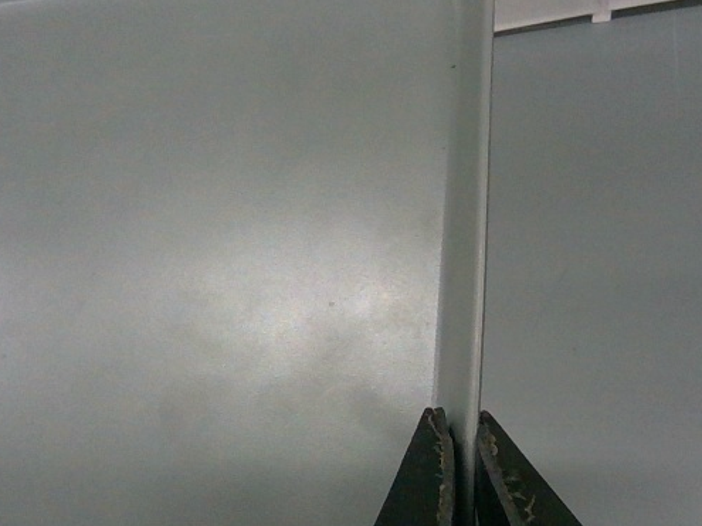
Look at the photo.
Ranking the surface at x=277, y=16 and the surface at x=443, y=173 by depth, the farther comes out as the surface at x=277, y=16.
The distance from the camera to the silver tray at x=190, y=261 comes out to 13 cm.
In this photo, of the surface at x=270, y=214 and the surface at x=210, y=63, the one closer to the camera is the surface at x=270, y=214.
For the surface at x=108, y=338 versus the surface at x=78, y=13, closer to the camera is the surface at x=108, y=338.
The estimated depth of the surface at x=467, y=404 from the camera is 9 cm.
